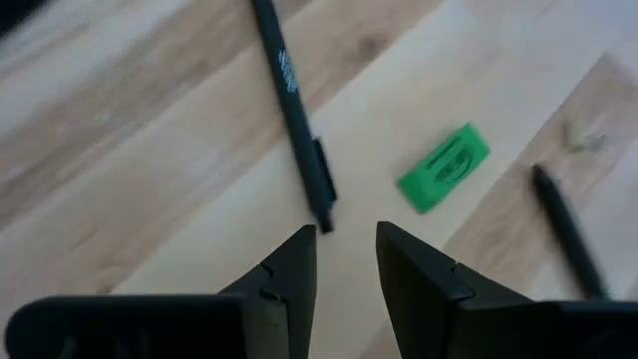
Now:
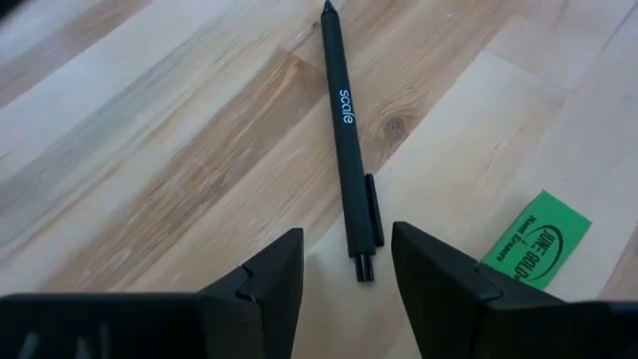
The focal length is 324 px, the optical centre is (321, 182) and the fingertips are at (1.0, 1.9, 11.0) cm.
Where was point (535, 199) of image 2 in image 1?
[460, 128]
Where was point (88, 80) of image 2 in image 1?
out of view
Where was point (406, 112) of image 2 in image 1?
[380, 36]
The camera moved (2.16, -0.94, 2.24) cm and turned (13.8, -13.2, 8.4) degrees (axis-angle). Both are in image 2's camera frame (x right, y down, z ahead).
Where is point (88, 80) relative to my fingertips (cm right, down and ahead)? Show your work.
Same point in image 1: out of view, so can't triangulate
Depth by eye ≈ 17.1 cm
Right of the camera ≈ -12.5 cm
Down from the camera ≈ -5.5 cm
From the fingertips = (right, down, depth) - fingertips = (-12.5, -5.5, 17.1) - (1.0, 1.9, 11.0) = (-13.5, -7.4, 6.1) cm
Between the fingers? no
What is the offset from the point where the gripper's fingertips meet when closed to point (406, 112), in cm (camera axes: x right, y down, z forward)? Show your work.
Same point in image 1: (380, 36)
Lens distortion: small
With the camera's turn undone = (380, 36) rotated by (-13.8, 13.2, -8.4) degrees = (437, 104)
Parallax in x = 437 - 406 = 31 px
Pixels from centre = 437 - 321 = 116 px
Depth = (focal length × move right - pixels from centre × move ahead) / parallax = (324 × 2.16 - 116 × 2.24) / 31 = (699.84 - 259.84) / 31 = 440 / 31 = 14.2 cm
Right of the camera = (x - centre x) × depth / focal length = (406 - 321) × 14.2 / 324 = 3.7 cm
Down from the camera = (y - centre y) × depth / focal length = (112 - 182) × 14.2 / 324 = -3.1 cm
From the fingertips = (right, down, depth) - fingertips = (3.7, -3.1, 14.2) - (1.0, 1.9, 11.0) = (2.7, -5.0, 3.2) cm
Between the fingers? no
